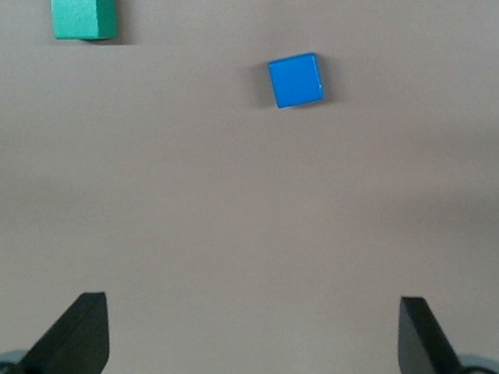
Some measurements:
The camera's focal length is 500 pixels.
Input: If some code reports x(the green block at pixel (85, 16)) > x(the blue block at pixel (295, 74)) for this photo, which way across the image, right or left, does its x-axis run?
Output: left
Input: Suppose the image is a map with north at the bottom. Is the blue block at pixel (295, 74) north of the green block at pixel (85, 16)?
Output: yes
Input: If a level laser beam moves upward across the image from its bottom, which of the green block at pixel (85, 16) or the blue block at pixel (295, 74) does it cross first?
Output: the blue block
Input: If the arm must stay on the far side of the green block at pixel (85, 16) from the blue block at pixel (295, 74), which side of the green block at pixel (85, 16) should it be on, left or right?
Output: left
